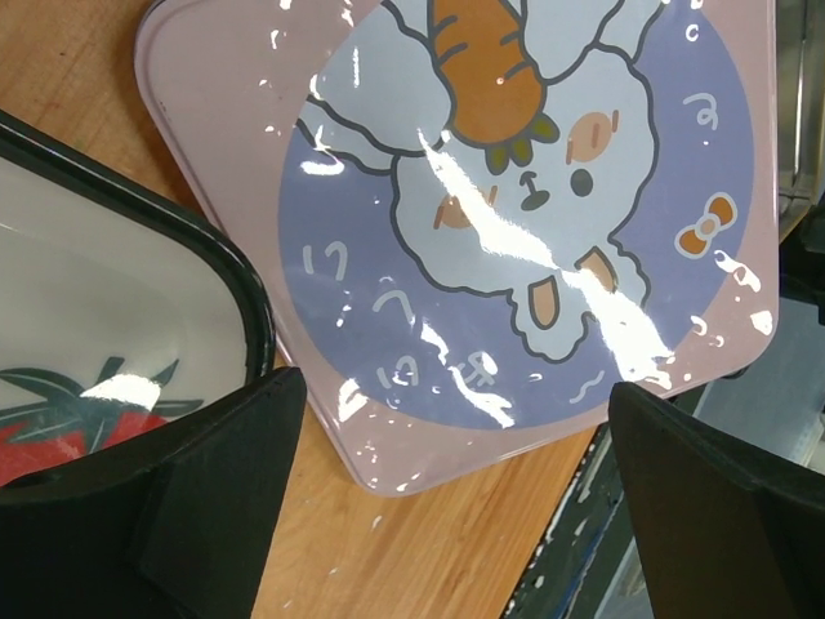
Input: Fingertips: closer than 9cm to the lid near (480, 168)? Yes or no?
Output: Yes.
